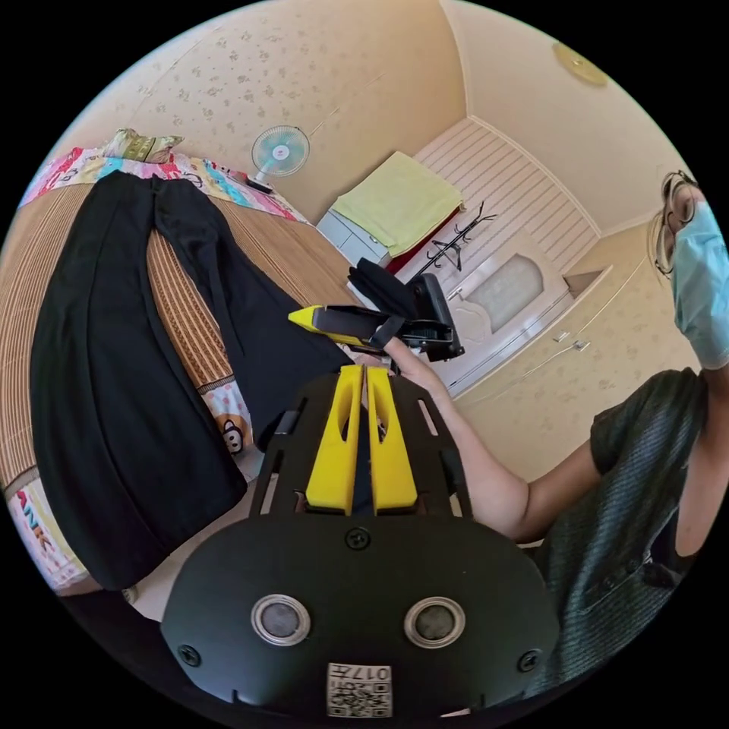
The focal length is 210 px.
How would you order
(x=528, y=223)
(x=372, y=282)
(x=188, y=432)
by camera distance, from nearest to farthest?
(x=188, y=432), (x=372, y=282), (x=528, y=223)

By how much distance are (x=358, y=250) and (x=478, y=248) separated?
1350mm

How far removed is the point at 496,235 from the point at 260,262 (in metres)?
2.518

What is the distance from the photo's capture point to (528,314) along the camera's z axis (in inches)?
78.87

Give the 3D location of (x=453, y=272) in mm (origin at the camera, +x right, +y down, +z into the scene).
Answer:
(949, -1123, 2169)

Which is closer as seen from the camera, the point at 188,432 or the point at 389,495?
the point at 389,495

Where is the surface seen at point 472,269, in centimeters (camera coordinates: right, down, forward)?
(115.7, -115.9, 208.9)

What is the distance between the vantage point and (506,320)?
211.5 cm

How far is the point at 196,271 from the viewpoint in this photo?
0.324 meters

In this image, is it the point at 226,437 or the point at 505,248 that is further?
the point at 505,248

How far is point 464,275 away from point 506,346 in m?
0.948

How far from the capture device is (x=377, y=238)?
198.0cm

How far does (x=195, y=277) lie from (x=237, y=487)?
15.61 inches

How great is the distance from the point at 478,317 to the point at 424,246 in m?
1.006

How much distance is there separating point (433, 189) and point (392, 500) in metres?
2.615

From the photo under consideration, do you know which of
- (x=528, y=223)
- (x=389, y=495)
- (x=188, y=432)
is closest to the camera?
(x=389, y=495)

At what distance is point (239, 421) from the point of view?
27.1 cm

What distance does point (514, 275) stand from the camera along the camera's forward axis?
195.0 centimetres

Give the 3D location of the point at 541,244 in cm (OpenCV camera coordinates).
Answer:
(197.2, -146.6, 172.2)

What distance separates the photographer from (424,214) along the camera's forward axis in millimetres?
1821

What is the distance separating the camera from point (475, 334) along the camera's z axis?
89.53 inches

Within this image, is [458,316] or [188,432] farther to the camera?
[458,316]

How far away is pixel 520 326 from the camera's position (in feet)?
6.796
